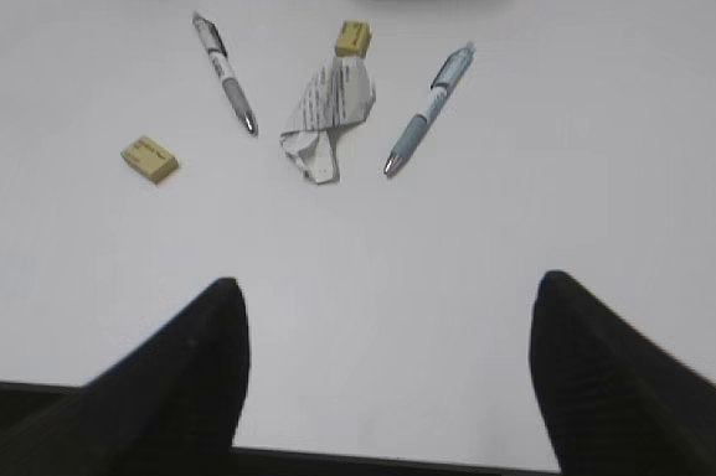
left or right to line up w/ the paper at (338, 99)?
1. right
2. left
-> 2.
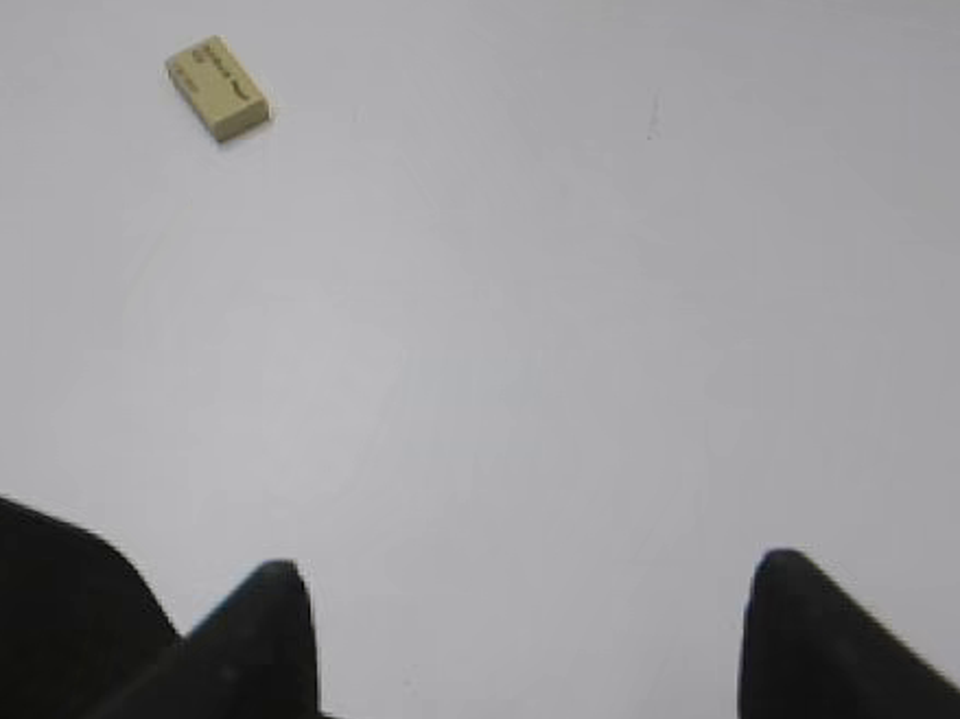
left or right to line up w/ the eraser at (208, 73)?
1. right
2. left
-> 2.
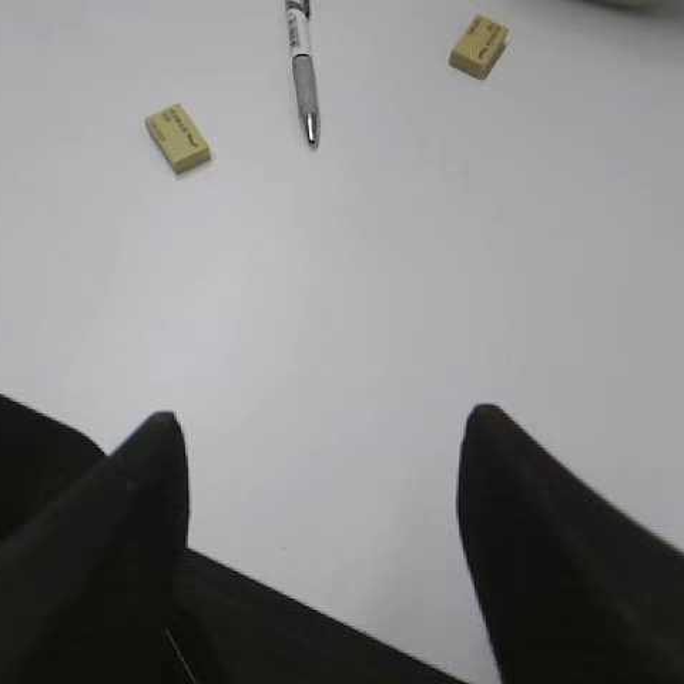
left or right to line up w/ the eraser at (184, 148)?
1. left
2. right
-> 1.
